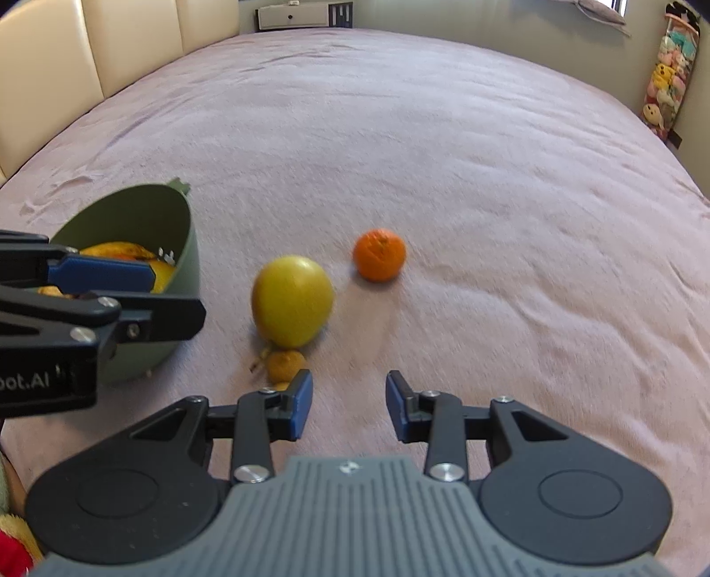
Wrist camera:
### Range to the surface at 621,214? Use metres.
Maybe 0.363 metres.

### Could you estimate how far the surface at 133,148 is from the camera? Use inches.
About 19.2 inches.

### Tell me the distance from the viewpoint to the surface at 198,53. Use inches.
Roughly 41.6 inches.

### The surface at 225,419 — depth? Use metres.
That's 0.090 metres.

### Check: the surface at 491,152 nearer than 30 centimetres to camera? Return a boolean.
False

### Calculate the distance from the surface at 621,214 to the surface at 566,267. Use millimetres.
Close to 213 millimetres.

